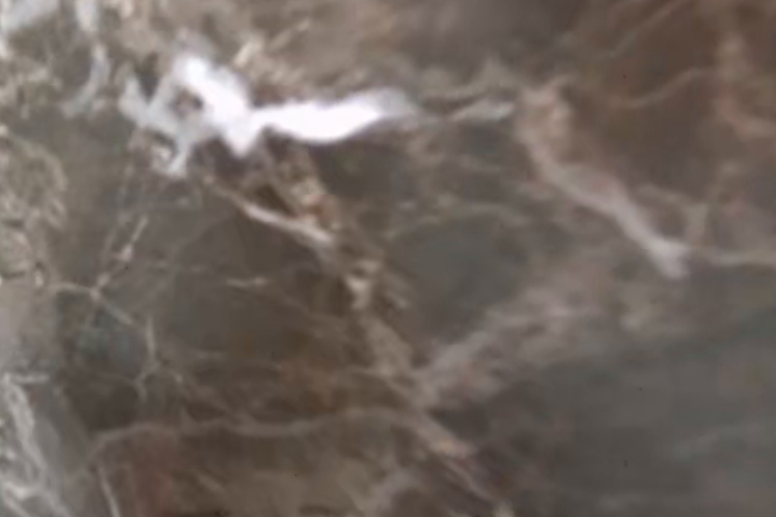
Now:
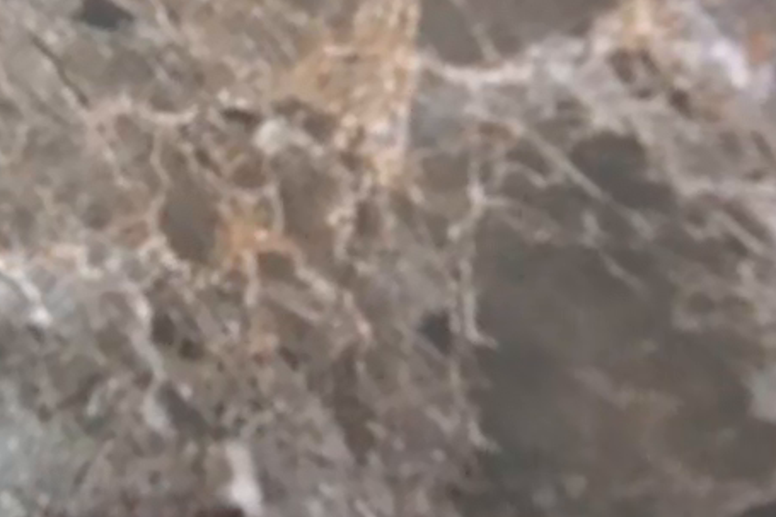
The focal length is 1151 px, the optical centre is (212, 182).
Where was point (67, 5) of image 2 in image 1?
out of view
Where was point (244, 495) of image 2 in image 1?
out of view
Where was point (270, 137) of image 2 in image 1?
out of view
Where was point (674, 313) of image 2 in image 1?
out of view
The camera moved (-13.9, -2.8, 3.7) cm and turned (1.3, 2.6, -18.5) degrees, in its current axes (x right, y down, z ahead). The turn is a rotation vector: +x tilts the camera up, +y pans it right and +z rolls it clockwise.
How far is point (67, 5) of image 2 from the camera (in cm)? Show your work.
Same point in image 1: out of view, so can't triangulate
Estimated depth ≈ 10.2 cm
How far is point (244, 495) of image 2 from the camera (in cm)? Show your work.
Same point in image 1: out of view, so can't triangulate
Estimated depth ≈ 10.0 cm
